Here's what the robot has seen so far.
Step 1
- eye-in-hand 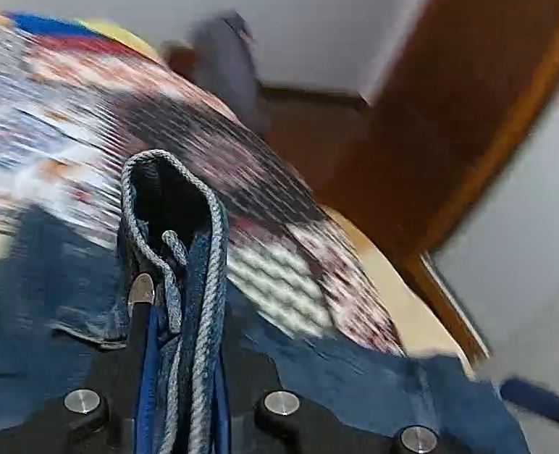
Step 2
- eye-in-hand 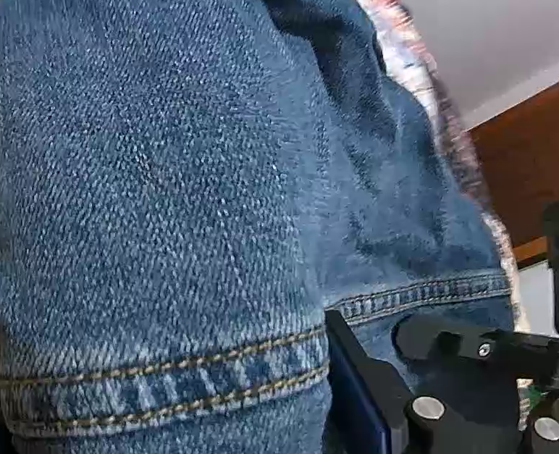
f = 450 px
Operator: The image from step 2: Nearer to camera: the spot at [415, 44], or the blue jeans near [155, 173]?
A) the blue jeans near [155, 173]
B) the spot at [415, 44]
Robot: A
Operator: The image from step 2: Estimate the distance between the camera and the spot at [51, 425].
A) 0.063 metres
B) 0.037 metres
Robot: A
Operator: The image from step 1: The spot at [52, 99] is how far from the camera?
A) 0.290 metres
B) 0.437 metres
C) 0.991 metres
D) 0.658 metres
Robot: B
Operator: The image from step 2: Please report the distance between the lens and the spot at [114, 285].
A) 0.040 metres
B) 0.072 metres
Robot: B
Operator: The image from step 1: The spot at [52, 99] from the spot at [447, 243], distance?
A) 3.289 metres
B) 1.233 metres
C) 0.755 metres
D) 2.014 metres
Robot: B
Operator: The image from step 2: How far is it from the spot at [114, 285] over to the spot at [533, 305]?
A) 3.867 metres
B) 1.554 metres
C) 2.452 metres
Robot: B
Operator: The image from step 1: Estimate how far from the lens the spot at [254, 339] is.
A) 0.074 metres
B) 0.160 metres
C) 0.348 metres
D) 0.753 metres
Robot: C
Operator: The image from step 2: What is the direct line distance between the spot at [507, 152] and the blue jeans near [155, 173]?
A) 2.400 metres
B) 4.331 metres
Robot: A
